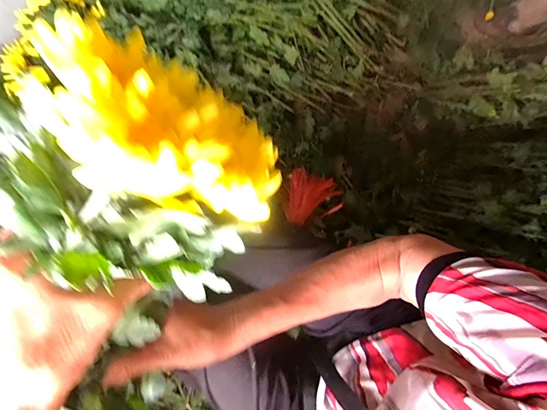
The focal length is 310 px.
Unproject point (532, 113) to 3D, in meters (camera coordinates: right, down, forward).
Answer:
(0.627, -0.222, 0.757)

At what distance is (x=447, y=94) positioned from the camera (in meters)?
0.884

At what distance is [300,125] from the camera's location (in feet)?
3.007

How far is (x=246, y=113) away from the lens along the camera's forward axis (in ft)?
2.870

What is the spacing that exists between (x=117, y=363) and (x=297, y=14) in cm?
89.8

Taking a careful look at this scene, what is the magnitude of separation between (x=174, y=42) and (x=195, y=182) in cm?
86.0

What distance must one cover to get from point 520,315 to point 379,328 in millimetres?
244

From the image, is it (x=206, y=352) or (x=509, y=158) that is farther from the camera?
(x=509, y=158)

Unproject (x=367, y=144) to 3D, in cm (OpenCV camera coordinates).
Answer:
(27.5, -17.6, 91.1)

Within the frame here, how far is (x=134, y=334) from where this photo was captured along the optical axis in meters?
0.231

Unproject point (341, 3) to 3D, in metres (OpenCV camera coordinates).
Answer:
(0.188, -0.557, 0.865)

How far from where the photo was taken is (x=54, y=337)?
16.8cm

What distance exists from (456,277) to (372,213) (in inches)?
22.71

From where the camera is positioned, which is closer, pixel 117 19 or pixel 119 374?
pixel 119 374

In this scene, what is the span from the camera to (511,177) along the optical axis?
0.763m

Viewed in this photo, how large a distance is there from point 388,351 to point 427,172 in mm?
606

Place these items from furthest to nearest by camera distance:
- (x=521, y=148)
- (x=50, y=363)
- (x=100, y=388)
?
1. (x=521, y=148)
2. (x=100, y=388)
3. (x=50, y=363)

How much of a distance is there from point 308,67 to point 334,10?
0.520 feet

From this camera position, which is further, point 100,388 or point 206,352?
point 206,352

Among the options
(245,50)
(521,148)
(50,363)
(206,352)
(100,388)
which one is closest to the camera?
(50,363)

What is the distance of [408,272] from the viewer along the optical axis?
0.324 metres

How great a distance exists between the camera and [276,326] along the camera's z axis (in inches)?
12.32

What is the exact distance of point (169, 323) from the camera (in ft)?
0.872
